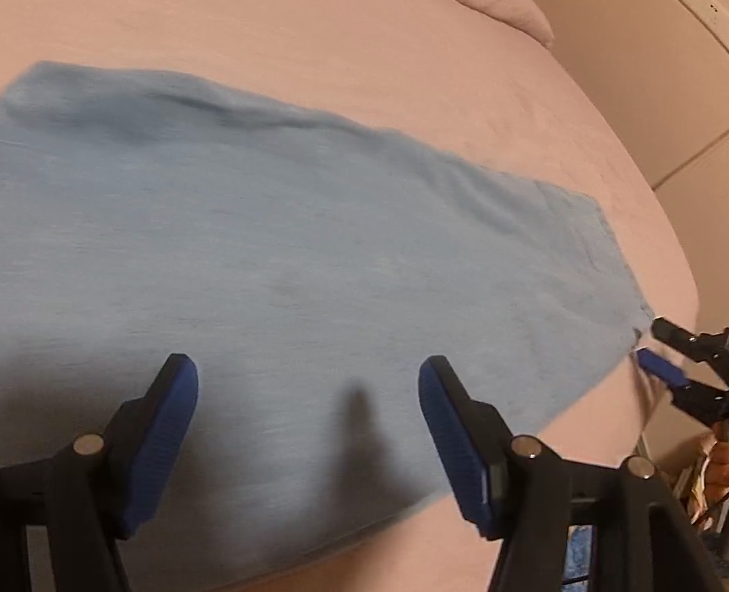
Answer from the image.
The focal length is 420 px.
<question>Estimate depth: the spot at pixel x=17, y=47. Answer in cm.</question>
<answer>13.0 centimeters</answer>
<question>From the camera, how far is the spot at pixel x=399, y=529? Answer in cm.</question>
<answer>13.0 centimeters</answer>
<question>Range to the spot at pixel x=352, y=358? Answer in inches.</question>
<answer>6.0 inches</answer>
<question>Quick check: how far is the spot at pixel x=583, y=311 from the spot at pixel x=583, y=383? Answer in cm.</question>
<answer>5.6 centimeters</answer>
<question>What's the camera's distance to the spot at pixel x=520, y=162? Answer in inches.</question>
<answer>12.7 inches</answer>
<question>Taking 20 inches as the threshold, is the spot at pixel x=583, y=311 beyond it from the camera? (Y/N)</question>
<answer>N</answer>
